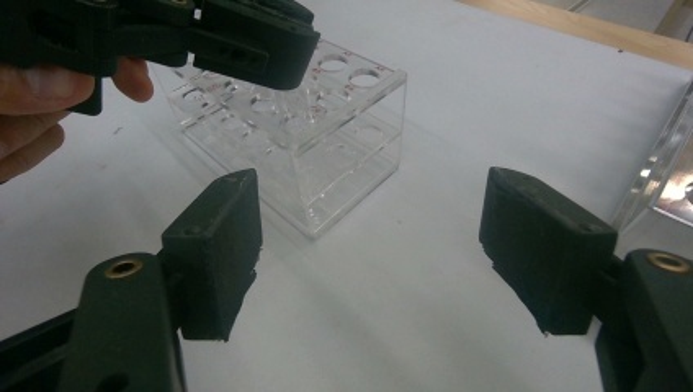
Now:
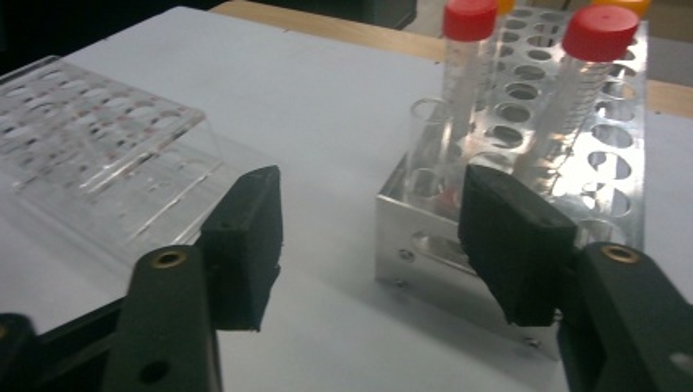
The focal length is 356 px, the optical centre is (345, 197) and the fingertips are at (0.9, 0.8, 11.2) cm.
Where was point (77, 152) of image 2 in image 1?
[276, 101]
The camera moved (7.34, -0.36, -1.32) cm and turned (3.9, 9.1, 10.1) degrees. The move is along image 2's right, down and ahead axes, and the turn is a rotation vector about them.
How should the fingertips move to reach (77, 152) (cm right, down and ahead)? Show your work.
Same point in image 1: (276, 101)
Lens distortion: small
With the camera's turn undone = (276, 101) rotated by (-3.9, -9.1, -10.1) degrees = (202, 142)
Shift in x = 202 - 77 = 125 px
Pixels from centre = 202 - 345 = -143 px
Depth = (focal length · move right - pixels from centre · move ahead) / shift = (356 · 7.34 - (-143) · (-1.32)) / 125 = (2613.04 - 188.76) / 125 = 2424.28 / 125 = 19.4 cm
Right of the camera ≈ -14.8 cm
Down from the camera ≈ -2.5 cm
From the fingertips = (right, down, depth) - fingertips = (-14.8, -2.5, 19.4) - (0.9, 0.8, 11.2) = (-15.7, -3.3, 8.2) cm
Between the fingers? no
